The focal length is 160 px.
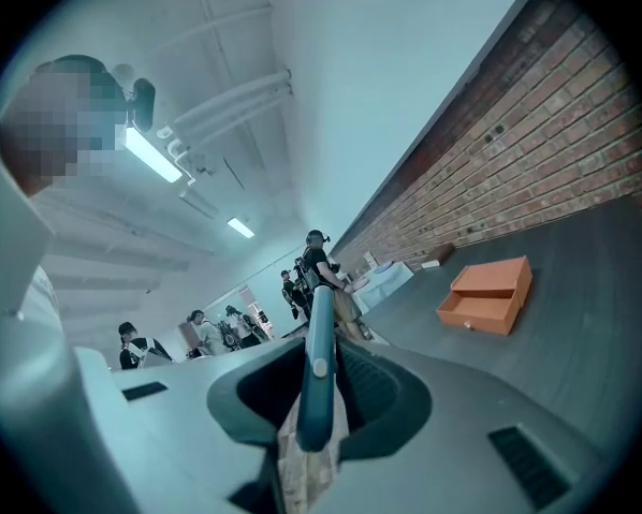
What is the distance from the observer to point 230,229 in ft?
12.539

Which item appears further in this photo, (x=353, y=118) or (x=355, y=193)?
(x=355, y=193)

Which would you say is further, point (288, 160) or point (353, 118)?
point (288, 160)

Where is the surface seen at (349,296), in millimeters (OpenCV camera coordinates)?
(307, 429, 1700)

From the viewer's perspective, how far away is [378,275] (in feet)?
5.586

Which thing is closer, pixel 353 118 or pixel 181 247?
pixel 353 118

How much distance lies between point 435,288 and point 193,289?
573.5 cm

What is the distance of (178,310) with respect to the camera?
12.848ft

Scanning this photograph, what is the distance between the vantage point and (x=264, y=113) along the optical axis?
153.3 centimetres

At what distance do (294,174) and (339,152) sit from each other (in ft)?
5.771

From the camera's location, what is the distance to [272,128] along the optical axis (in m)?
1.811

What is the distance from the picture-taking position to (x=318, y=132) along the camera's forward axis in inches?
52.97

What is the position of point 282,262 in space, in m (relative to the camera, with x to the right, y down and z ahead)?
(-1.110, 0.155, 4.632)

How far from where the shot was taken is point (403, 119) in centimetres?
62.4

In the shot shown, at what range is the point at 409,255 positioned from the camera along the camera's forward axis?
1458mm

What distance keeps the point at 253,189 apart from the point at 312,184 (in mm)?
1275

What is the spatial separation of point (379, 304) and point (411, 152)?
3.222 ft

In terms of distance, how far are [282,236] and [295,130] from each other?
3231 mm

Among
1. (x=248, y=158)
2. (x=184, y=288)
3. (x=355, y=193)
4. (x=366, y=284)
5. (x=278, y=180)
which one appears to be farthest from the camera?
(x=184, y=288)

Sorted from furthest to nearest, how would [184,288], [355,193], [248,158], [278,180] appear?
[184,288]
[278,180]
[248,158]
[355,193]

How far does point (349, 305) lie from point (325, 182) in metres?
1.474

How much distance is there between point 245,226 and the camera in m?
3.385

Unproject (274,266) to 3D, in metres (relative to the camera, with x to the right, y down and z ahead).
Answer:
(-1.359, 0.279, 4.593)
